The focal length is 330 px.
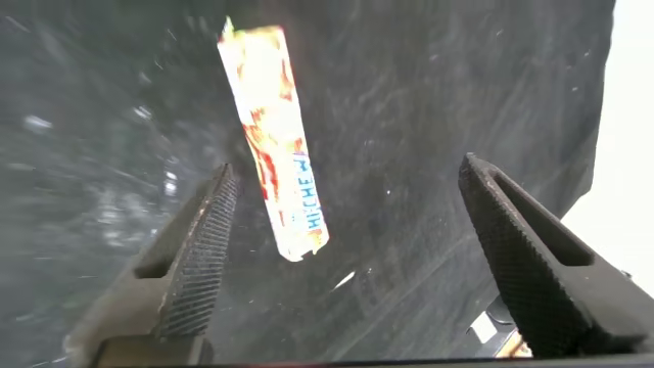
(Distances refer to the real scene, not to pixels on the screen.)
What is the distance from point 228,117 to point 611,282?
0.16 metres

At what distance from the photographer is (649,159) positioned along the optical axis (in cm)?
49.2

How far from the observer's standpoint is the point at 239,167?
18.2 cm

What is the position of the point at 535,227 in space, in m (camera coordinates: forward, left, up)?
(0.090, -0.060, -0.012)

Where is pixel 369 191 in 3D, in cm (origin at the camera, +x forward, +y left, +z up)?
(24.5, -3.6, -0.7)

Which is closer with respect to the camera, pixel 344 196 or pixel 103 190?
pixel 103 190

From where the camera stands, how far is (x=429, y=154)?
275 mm

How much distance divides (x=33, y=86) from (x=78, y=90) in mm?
14

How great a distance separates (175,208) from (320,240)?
87 millimetres

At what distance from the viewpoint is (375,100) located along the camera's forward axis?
0.747 feet

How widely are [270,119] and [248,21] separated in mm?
51

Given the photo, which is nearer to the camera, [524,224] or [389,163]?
[524,224]

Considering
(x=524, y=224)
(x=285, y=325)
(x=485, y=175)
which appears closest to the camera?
(x=524, y=224)

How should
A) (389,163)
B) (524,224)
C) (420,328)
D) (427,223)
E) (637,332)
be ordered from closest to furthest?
(637,332)
(524,224)
(389,163)
(427,223)
(420,328)

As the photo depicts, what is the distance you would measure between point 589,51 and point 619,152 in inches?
8.37

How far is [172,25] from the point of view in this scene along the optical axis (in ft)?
0.49

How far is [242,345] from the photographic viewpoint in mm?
209

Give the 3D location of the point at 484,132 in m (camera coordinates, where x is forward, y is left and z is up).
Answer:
(0.314, -0.157, 0.048)

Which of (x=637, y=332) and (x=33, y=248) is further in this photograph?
(x=33, y=248)

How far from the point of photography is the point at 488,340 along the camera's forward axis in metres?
0.44

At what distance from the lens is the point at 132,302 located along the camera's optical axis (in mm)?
71

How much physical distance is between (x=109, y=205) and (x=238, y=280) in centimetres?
8.3

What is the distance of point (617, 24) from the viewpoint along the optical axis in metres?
0.43
